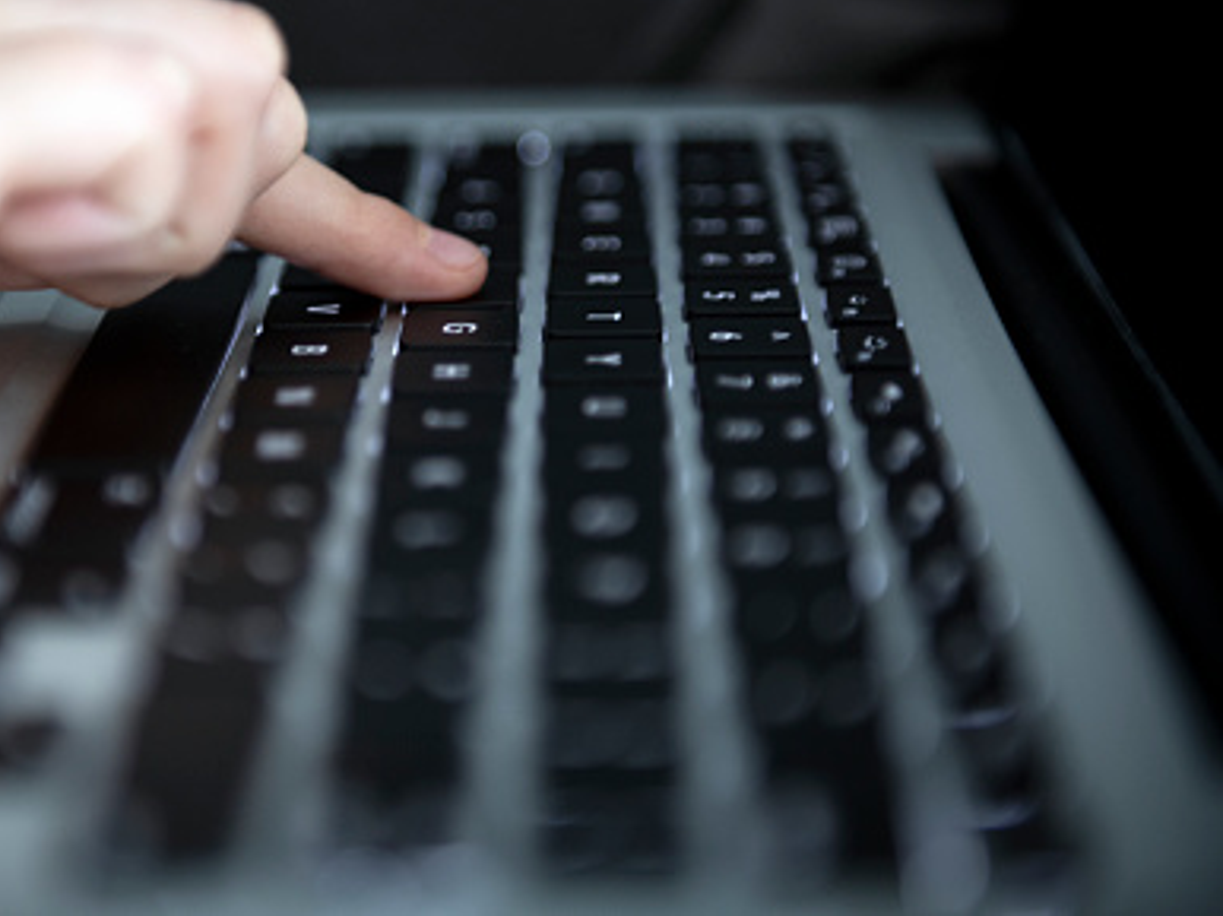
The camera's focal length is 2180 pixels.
Which of the two, the keyboard key at (x=312, y=353) or the spot at (x=977, y=559), is further from the camera? Use a full sentence. -> Of the pair the keyboard key at (x=312, y=353) and the spot at (x=977, y=559), the one farther out is the keyboard key at (x=312, y=353).
depth of the space bar at (x=147, y=378)
Use a full sentence. -> Relative to the camera, the space bar at (x=147, y=378) sits at a depth of 27.5 cm.
How far are the space bar at (x=147, y=378) and the keyboard key at (x=312, y=353) from each other? Use a full sentence. -> The segment joining the space bar at (x=147, y=378) and the keyboard key at (x=312, y=353) has a length of 2.1 cm.
Between the spot at (x=505, y=670) and the spot at (x=977, y=559), how far is it? Reply in plain English. -> Straight-line distance, the spot at (x=977, y=559) to the spot at (x=505, y=670): 5.5 cm.
If you measured straight from the spot at (x=765, y=591) to the spot at (x=179, y=480) with a ruler, what would you get? Use a full sentence. -> The 3D distance between the spot at (x=765, y=591) and the spot at (x=179, y=480) comes to 7.0 cm.
I need to know if the spot at (x=505, y=670) is closer than 50 cm to the camera. Return a boolean. -> true
I want to know how far the spot at (x=765, y=591) is from the camera. Use a full sentence. -> The range from the camera to the spot at (x=765, y=591) is 23.2 cm.
